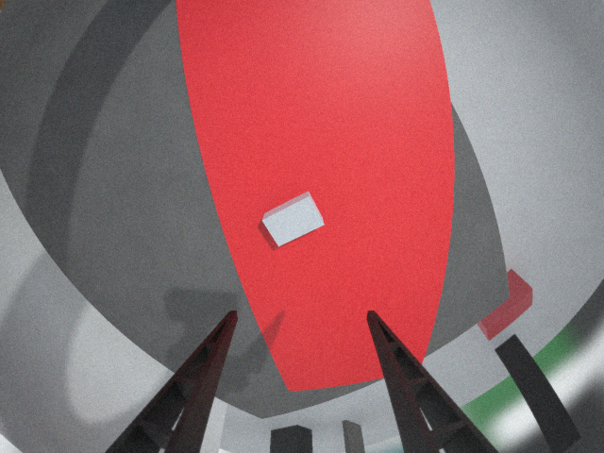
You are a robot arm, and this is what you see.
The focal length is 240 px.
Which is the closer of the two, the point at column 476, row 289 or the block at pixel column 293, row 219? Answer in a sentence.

Of the two, the point at column 476, row 289 and the block at pixel column 293, row 219, the one nearest the camera is the block at pixel column 293, row 219.

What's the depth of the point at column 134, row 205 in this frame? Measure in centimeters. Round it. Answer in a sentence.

From where the picture was taken, the point at column 134, row 205 is about 20 centimeters away.

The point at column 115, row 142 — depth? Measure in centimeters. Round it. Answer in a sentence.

Along the camera's viewing axis, the point at column 115, row 142 is 18 centimeters out.

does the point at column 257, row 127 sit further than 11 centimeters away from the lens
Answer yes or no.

yes

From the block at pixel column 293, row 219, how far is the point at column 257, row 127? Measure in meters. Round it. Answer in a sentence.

The block at pixel column 293, row 219 and the point at column 257, row 127 are 0.08 meters apart.

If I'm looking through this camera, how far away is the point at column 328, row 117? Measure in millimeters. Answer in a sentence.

The camera sees the point at column 328, row 117 at a depth of 176 millimeters.

